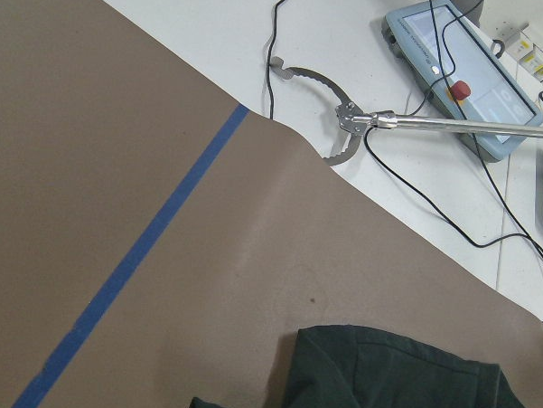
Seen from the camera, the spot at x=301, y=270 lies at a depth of thirty-one centimetres.
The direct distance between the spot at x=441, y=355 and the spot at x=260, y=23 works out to forty-six centimetres.
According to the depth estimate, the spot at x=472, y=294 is thirty-eight centimetres from the camera.
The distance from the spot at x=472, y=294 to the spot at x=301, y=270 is eighteen centimetres.
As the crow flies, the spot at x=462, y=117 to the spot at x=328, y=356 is fifty centimetres.
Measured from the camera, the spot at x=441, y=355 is thirty-two centimetres away.
